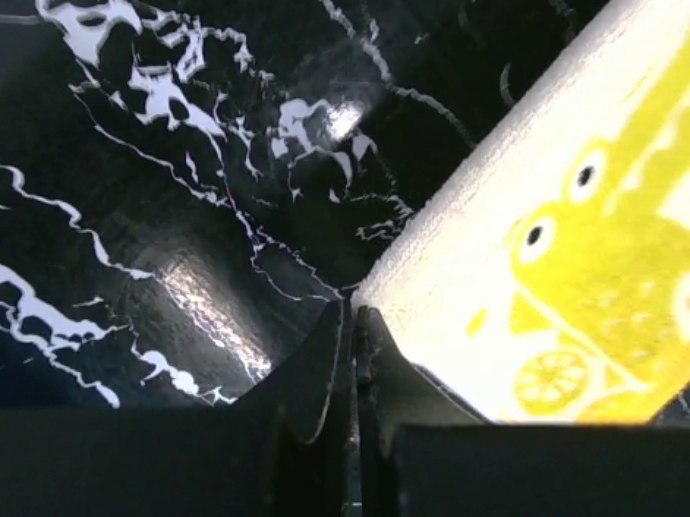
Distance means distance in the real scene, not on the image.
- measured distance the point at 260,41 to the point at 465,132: 4 inches
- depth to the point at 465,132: 10 inches
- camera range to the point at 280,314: 10 inches
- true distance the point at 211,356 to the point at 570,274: 7 inches
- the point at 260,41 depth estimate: 9 inches
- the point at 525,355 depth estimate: 10 inches
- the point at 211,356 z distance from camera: 10 inches
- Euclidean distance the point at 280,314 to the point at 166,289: 2 inches
